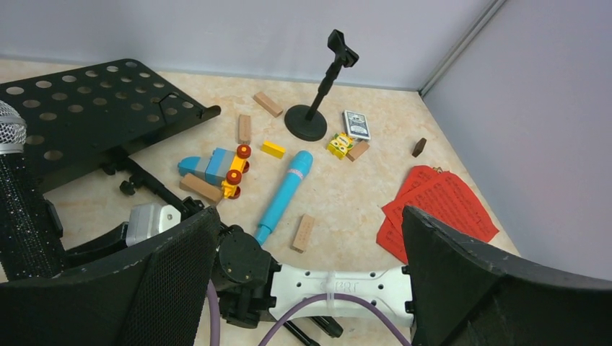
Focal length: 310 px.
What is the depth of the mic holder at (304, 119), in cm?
71.0
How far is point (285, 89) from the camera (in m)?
0.833
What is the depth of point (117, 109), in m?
0.571
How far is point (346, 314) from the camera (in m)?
0.395
